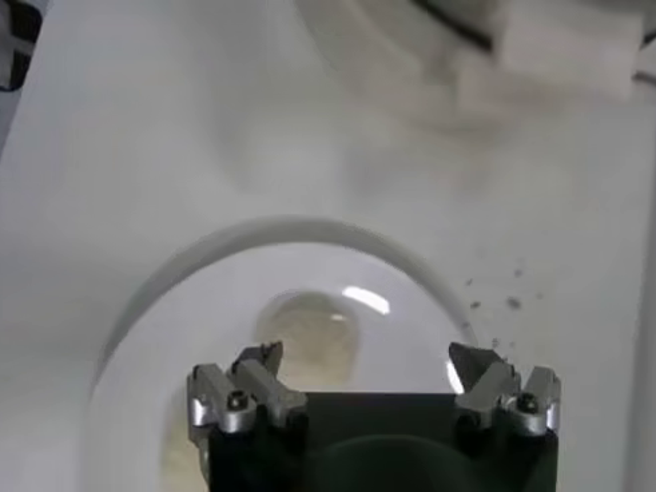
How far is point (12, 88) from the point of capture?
32.16 inches

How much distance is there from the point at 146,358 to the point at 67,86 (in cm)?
22.0

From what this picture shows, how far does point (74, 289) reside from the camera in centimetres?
33.8

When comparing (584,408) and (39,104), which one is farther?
(584,408)

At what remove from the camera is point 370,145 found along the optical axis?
15.76 inches

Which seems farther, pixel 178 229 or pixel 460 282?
pixel 460 282

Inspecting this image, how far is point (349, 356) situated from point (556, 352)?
209 mm

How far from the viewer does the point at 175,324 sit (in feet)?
1.090

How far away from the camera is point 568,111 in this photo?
0.447 meters

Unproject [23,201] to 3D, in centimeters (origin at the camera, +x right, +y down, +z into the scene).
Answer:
(-22.7, -3.3, 33.8)

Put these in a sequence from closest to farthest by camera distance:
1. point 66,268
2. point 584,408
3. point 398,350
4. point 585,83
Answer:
point 585,83 → point 66,268 → point 398,350 → point 584,408

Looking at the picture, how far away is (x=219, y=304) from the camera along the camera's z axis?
34.3cm

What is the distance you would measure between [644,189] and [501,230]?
0.601 feet

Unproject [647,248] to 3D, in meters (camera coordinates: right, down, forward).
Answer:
(0.337, 0.002, 0.451)

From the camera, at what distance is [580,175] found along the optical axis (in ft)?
1.453

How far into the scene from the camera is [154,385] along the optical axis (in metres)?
0.330

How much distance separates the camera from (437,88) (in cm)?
34.7

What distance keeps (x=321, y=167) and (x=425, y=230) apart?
0.362ft

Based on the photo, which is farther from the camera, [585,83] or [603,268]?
[603,268]

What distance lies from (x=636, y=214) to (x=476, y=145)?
7.74 inches

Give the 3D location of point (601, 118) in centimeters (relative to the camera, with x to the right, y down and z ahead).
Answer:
(29.0, -13.5, 45.6)

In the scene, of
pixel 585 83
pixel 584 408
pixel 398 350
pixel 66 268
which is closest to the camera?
pixel 585 83

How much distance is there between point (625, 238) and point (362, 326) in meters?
0.301
